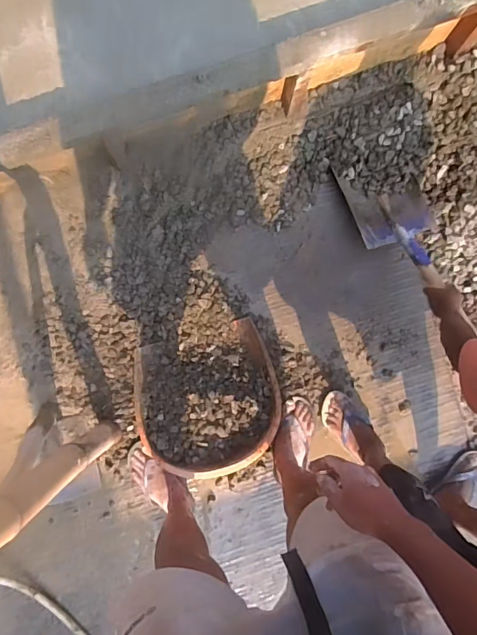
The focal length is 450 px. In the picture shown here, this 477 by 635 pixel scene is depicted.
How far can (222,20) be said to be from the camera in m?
1.04

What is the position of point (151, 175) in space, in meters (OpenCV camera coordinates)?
(-0.228, -0.374, 1.169)

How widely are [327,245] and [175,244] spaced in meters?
0.46

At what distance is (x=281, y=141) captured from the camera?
1.26 metres

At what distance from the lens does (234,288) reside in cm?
131.8

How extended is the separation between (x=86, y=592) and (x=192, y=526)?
1.554 feet

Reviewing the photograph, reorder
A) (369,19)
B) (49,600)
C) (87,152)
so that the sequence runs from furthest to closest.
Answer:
(49,600) > (87,152) > (369,19)

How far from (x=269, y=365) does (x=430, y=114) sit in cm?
84.1

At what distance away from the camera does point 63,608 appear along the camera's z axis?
4.079 feet

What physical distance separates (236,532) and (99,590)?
0.42 m

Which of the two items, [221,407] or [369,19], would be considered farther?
[221,407]

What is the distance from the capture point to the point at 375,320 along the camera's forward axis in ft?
4.51

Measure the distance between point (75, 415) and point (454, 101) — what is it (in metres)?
1.36

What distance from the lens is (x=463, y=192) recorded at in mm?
1306

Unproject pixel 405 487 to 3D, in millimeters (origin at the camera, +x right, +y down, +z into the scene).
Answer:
(330, 337, 883)

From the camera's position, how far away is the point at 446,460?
1375 millimetres

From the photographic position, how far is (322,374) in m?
1.36

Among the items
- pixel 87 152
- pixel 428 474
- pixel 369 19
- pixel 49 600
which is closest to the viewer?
pixel 369 19

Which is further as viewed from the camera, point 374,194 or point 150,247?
point 374,194

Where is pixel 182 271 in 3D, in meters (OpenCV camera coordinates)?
(-0.158, -0.130, 1.257)

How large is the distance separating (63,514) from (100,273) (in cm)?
68.1

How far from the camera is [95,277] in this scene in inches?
46.67

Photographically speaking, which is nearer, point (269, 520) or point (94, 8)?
point (94, 8)
